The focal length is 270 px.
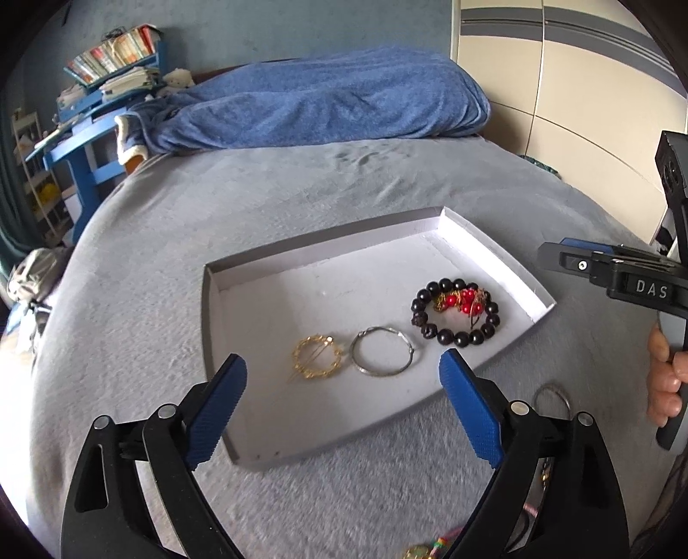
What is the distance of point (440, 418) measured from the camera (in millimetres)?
163

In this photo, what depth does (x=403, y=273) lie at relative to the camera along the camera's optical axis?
271 millimetres

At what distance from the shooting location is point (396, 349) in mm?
206

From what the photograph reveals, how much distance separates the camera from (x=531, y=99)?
91.0cm

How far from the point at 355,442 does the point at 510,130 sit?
174.8 cm

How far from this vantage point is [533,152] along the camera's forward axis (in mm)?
1071

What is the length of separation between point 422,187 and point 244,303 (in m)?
0.378

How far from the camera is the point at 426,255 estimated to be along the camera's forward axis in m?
0.292

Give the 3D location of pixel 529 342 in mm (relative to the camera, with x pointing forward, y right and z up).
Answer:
(205, 177, -55)

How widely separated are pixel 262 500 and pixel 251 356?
114 millimetres

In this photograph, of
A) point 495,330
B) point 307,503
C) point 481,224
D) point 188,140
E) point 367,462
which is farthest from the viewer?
point 188,140

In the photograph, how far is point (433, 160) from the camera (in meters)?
0.586

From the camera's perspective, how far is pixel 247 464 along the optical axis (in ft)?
0.369

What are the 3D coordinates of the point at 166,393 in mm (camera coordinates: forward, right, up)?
(169, -147, -89)

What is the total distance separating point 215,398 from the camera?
0.265ft

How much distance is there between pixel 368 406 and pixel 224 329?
13.9cm

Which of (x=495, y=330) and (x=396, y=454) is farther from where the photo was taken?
(x=495, y=330)

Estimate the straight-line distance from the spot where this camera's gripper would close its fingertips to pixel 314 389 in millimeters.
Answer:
69

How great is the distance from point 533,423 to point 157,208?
0.584 metres

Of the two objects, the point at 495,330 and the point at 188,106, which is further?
the point at 188,106

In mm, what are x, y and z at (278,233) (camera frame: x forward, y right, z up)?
(337, -86, 67)

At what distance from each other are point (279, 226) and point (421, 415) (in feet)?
0.951

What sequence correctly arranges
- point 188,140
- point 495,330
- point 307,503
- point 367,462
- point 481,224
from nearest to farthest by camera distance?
1. point 307,503
2. point 367,462
3. point 495,330
4. point 481,224
5. point 188,140

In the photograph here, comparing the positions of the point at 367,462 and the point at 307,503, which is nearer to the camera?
the point at 307,503

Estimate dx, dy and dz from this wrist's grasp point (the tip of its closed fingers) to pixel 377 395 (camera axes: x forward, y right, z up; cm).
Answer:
(4.7, 2.4, -4.5)

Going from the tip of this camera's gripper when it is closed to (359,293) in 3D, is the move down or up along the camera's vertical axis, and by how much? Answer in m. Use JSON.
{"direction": "up", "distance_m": 0.026}

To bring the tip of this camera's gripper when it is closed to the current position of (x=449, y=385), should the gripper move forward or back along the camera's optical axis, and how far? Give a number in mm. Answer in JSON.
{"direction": "back", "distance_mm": 29}
